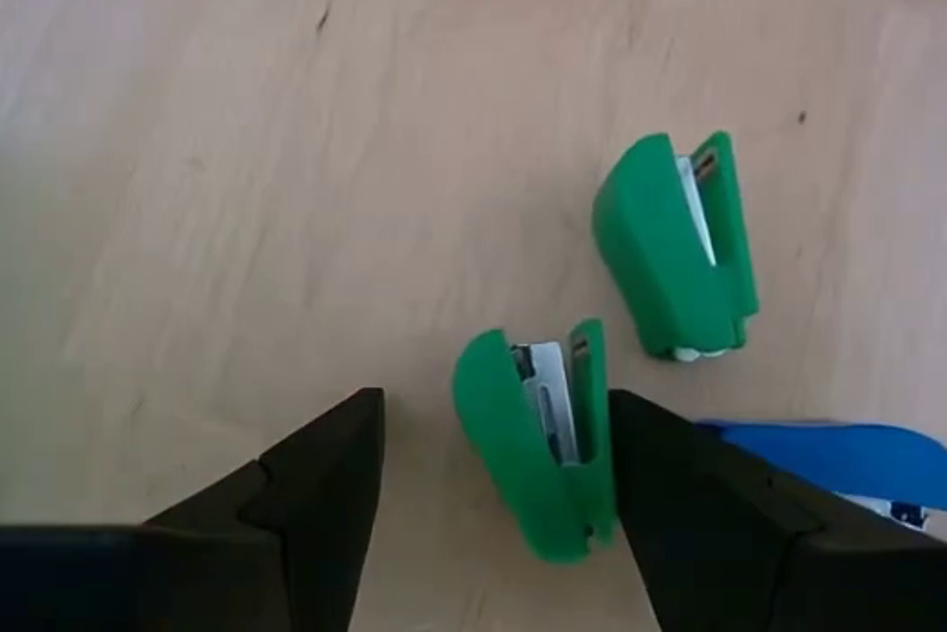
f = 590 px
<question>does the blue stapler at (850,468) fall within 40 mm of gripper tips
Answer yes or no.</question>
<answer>no</answer>
